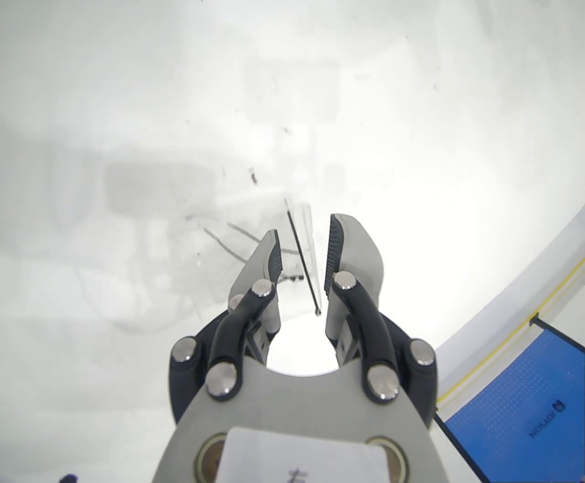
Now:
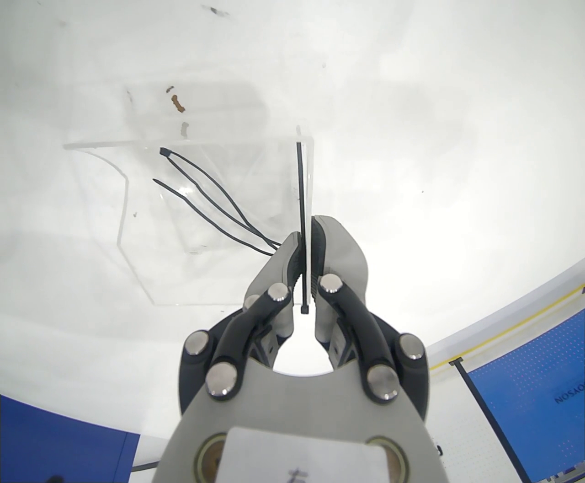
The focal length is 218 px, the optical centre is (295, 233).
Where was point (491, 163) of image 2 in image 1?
[437, 218]
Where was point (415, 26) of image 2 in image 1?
[390, 143]
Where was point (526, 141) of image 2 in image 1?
[456, 203]
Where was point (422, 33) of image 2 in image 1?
[393, 146]
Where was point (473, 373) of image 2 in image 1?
[449, 422]
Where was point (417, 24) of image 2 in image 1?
[391, 142]
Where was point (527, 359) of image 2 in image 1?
[495, 398]
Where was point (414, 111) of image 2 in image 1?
[390, 187]
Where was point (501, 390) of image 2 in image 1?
[478, 435]
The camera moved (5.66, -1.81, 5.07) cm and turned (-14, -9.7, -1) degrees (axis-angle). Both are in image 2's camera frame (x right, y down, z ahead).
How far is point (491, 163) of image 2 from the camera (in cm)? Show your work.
Match in image 1: (437, 218)
Lens distortion: too large to triangulate
Depth ≈ 14.7 cm
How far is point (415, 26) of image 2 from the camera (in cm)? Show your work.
Match in image 1: (390, 143)
Lens distortion: too large to triangulate
Depth ≈ 9.9 cm
